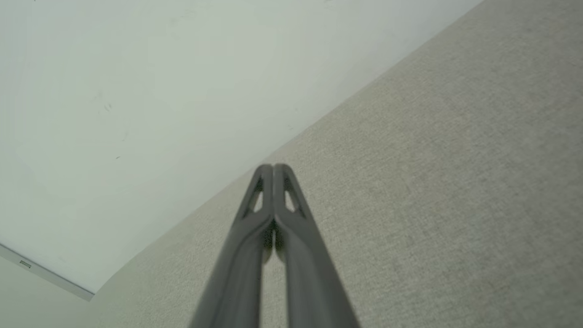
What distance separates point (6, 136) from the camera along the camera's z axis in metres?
0.670

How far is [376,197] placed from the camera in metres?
0.261

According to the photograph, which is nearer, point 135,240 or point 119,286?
point 119,286

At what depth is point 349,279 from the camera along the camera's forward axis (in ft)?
0.741

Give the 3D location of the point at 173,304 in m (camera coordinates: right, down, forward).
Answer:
(-0.146, 0.175, 0.366)

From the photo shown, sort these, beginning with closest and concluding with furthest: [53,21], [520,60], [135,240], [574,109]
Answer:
[574,109] → [520,60] → [53,21] → [135,240]

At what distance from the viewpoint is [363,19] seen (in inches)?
22.08

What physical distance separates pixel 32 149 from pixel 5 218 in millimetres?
318

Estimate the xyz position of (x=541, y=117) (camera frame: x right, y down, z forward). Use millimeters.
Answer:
(170, -32, 210)

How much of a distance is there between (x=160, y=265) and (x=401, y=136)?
0.416 meters

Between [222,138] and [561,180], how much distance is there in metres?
0.605

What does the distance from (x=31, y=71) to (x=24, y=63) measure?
0.060 ft

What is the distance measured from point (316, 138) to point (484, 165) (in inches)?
9.26

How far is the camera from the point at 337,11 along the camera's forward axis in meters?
0.551

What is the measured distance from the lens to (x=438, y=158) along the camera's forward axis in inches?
9.67

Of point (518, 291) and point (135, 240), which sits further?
point (135, 240)

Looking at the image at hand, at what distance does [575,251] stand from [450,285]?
6.2 centimetres

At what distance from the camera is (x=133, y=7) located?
53.0cm

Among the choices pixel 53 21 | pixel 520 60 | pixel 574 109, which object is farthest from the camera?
pixel 53 21

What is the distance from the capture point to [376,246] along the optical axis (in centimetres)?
22.9

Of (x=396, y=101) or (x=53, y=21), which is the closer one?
(x=396, y=101)

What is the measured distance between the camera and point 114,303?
20.17 inches

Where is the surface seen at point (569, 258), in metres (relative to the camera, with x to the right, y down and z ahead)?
(0.137, 0.047, 0.153)
